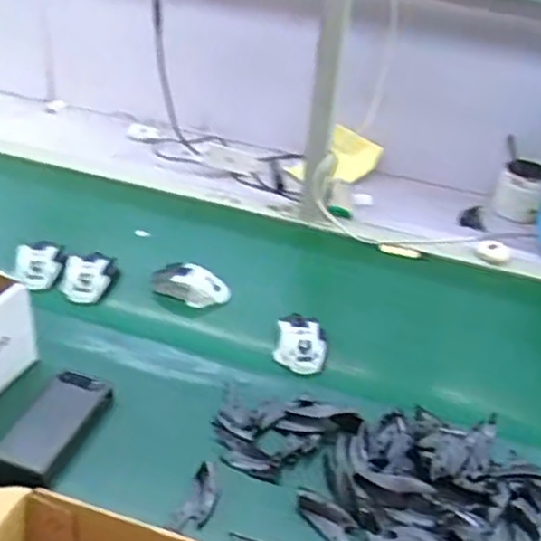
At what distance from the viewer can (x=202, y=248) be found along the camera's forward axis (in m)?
1.191

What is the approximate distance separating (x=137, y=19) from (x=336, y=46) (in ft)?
1.241

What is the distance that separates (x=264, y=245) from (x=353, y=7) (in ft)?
1.413

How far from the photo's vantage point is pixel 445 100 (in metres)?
1.384

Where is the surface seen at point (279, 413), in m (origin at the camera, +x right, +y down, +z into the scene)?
(0.010, 0.171, 0.836)

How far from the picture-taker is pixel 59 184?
134.0 cm

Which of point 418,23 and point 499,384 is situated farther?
point 418,23

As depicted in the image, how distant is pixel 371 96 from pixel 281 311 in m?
0.526

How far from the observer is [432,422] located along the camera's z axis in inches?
32.65

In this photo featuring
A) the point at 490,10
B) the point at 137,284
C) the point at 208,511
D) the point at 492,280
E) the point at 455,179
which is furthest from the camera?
the point at 455,179

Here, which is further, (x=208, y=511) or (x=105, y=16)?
(x=105, y=16)

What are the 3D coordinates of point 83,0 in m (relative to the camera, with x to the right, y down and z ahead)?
(-0.359, -0.518, 1.385)

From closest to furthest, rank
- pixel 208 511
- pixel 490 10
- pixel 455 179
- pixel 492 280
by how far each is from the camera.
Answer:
pixel 208 511 → pixel 492 280 → pixel 490 10 → pixel 455 179

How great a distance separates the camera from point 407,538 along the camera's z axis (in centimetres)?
70.5

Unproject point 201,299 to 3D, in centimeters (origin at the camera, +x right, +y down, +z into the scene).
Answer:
(-10.2, 4.3, 103.8)

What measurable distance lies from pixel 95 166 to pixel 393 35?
62.9 cm

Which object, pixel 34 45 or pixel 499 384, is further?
pixel 34 45

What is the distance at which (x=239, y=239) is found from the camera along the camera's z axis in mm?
1201

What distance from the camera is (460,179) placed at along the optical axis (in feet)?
4.911

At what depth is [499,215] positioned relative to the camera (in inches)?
54.65

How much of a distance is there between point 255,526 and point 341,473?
0.377 ft

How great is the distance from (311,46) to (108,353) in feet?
2.294

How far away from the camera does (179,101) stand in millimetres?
1487
